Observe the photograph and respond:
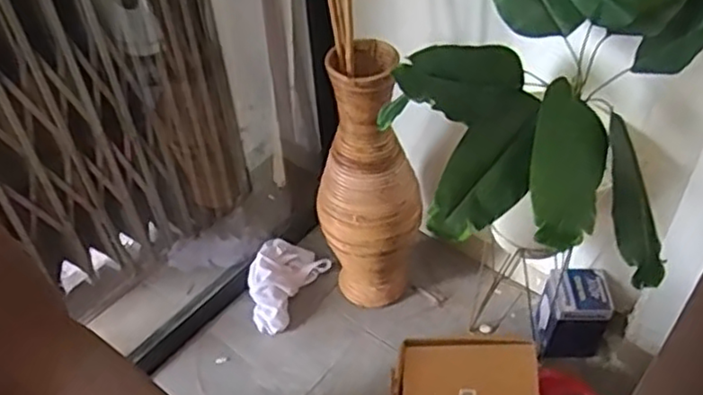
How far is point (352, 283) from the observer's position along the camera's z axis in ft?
5.699

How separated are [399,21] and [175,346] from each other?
3.113 ft

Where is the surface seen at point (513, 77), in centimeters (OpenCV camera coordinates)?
(25.6, -18.9, 108.8)

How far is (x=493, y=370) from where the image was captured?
1.277 meters

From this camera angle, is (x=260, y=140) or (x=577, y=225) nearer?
(x=577, y=225)

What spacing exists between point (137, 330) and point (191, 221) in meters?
0.360

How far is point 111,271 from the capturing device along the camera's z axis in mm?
1913

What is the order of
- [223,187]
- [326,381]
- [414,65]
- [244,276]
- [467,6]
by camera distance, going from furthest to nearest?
[223,187] → [244,276] → [326,381] → [467,6] → [414,65]

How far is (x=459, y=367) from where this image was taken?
131.2 centimetres

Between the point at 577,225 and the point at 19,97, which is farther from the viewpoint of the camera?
the point at 19,97

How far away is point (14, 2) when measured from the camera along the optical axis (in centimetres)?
136.3

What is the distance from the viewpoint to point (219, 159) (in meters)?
1.862

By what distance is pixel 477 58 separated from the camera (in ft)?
3.436

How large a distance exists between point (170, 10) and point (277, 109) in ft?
1.369

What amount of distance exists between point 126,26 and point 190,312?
0.715m

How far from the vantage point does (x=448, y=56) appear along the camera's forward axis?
101.2 centimetres

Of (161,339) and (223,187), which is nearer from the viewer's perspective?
(161,339)

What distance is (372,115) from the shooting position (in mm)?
1348

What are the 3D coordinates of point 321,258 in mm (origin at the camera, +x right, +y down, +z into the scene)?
(-81, 164, 1863)

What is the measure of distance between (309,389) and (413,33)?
83.1 cm

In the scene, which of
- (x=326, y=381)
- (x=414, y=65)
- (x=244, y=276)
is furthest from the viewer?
(x=244, y=276)

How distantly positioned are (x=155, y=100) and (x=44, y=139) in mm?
263

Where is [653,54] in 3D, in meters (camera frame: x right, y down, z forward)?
(0.452, -0.215, 1.034)
